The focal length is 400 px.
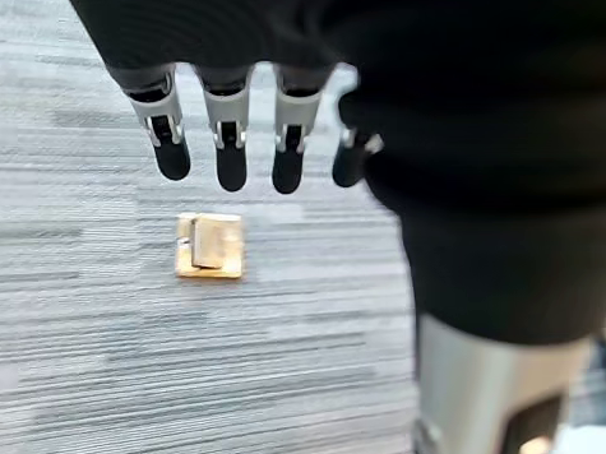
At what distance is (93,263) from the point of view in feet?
1.89

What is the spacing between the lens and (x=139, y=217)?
61.7 cm

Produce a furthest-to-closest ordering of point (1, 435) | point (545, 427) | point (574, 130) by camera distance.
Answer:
point (1, 435), point (545, 427), point (574, 130)

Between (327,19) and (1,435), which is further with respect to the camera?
(1,435)

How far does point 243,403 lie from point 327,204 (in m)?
0.36

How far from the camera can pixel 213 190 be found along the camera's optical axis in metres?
0.67

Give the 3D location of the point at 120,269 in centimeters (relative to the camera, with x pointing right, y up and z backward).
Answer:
(-27.1, -6.4, -58.4)

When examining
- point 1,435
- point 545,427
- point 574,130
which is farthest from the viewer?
point 1,435

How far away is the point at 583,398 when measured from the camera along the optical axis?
2.335 feet

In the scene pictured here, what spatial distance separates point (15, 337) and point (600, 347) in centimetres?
97.5

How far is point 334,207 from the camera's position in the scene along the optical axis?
2.372 ft

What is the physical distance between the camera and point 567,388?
0.255ft

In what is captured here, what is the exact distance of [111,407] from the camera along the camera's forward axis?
0.52 meters

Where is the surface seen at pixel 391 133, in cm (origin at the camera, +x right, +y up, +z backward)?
(1.4, 1.5, -6.5)

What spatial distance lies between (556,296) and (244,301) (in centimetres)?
58.3

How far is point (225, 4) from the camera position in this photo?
7.5 centimetres

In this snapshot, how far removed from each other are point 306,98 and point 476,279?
0.10m

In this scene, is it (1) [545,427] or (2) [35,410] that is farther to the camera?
(2) [35,410]

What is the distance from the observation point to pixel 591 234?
0.06 metres

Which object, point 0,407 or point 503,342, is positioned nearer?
point 503,342

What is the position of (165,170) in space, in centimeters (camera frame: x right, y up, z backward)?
(-6.5, 2.6, -18.8)

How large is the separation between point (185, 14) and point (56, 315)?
1.920 feet
